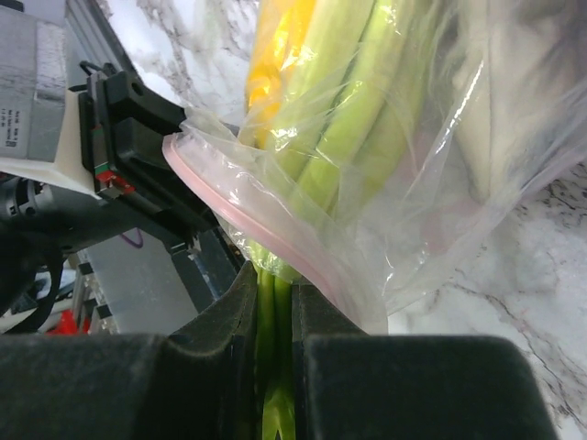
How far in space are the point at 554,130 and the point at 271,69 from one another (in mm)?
143

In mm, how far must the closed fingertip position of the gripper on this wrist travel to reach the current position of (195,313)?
391

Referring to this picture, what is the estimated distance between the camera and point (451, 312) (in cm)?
23.7

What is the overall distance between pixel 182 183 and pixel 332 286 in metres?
0.127

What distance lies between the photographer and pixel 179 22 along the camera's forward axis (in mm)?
392

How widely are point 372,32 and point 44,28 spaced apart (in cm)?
12.5

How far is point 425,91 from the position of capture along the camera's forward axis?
162 millimetres

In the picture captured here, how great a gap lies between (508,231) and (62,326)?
3.954 feet

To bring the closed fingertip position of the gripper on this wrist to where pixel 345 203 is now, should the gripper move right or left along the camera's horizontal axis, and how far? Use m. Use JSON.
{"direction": "right", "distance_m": 0.026}

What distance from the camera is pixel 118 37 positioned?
50.3cm

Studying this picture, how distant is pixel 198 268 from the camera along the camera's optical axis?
47.0 centimetres

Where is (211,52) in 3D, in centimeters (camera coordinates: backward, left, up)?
(-36.2, 8.6, 17.1)

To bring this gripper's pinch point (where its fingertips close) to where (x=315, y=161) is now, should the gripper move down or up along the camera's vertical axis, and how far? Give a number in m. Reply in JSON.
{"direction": "up", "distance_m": 0.043}

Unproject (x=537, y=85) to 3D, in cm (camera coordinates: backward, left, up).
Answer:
(-17.3, -11.7, 6.6)

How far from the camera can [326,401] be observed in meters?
0.030

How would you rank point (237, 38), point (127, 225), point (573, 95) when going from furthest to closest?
point (237, 38), point (127, 225), point (573, 95)

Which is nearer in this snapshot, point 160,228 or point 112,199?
point 112,199

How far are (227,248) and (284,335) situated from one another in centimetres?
35.7

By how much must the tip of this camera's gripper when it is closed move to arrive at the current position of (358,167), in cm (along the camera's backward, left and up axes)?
(-0.1, -3.2, 4.2)

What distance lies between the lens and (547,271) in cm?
19.3

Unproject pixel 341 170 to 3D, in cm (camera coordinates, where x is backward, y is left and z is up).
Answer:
(-14.5, -1.8, 2.0)

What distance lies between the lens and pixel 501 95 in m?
0.176

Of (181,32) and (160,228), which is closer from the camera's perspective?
(160,228)

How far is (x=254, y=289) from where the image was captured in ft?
0.363

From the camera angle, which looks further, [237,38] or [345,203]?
[237,38]

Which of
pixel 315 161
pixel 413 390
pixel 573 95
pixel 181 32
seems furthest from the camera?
pixel 181 32

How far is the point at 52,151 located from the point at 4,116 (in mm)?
19
